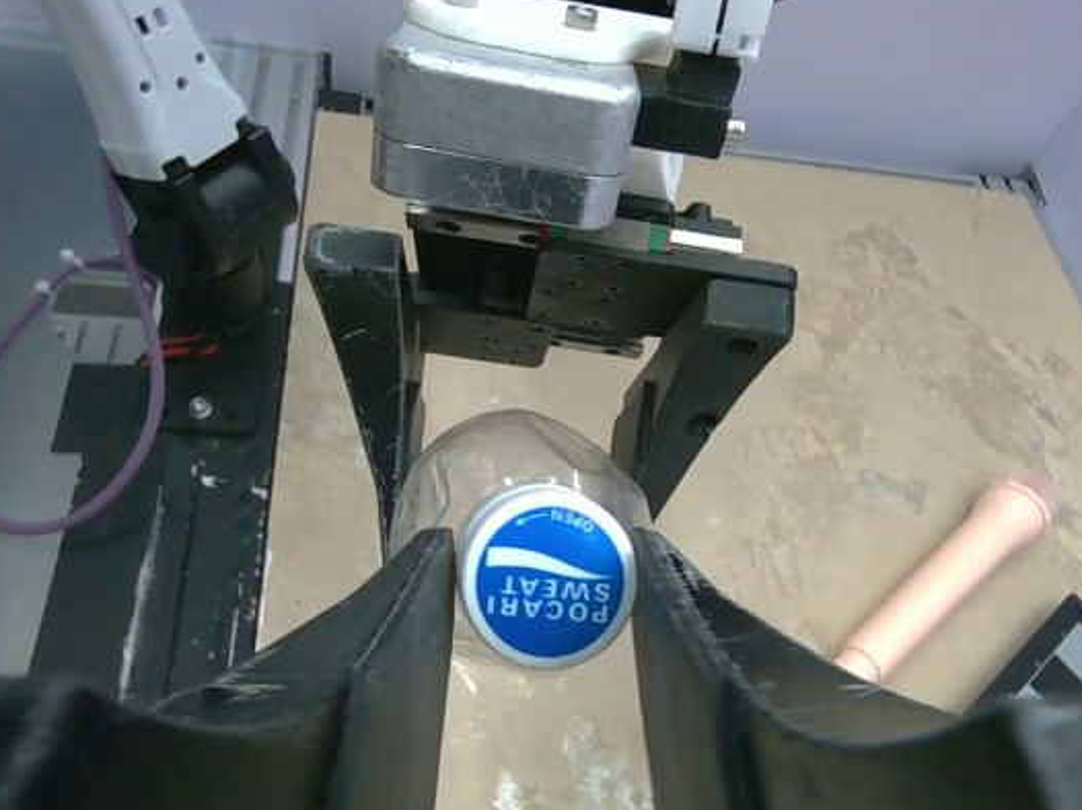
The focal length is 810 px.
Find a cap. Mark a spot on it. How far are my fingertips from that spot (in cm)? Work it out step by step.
Where the fingertips would meet: pixel (543, 545), depth ≈ 14.9 cm
Cap: pixel (546, 560), depth ≈ 13.1 cm
Ahead = object depth − fingertip depth = 13.1 − 14.9 = -1.8 cm
Right of the fingertips ≈ 0.1 cm
Down from the fingertips ≈ 0.0 cm
Distance = √(ahead² + right² + down²) = √((-1.8)² + 0.1² + 0.0²) = 1.8 cm
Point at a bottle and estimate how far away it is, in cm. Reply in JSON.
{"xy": [542, 512], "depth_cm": 13.1}
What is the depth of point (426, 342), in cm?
25.6
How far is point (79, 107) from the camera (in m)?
0.62
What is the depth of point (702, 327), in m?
0.19
